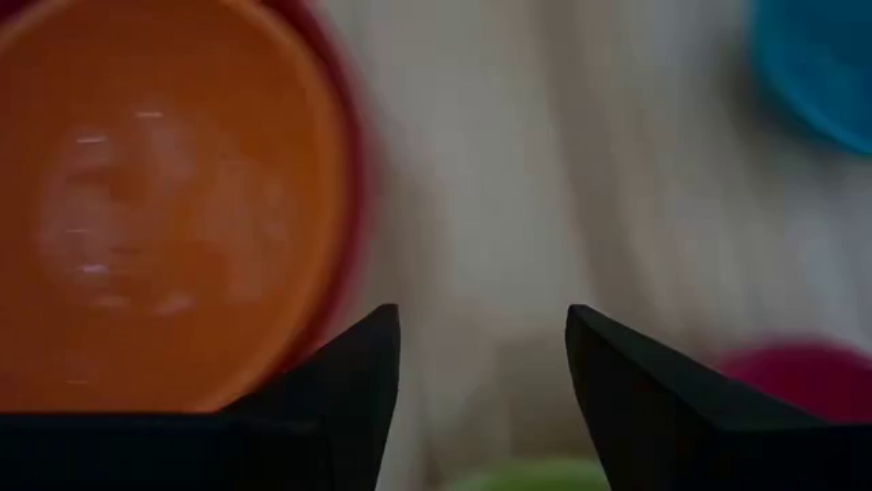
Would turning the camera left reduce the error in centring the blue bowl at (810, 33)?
no
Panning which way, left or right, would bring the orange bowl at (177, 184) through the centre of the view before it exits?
left
